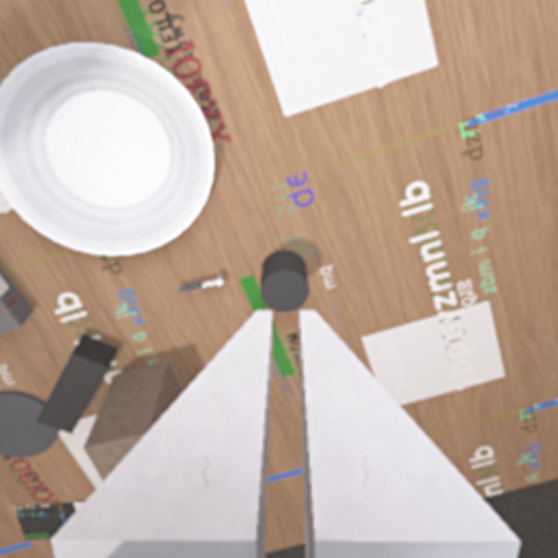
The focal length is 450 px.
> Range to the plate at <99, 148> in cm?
33.9
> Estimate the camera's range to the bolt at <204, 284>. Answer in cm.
40.7
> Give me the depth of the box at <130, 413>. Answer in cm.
42.4
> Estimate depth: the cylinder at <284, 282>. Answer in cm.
37.7
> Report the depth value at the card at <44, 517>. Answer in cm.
58.3
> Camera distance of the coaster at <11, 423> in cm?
49.9
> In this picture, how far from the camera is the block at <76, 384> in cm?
44.4
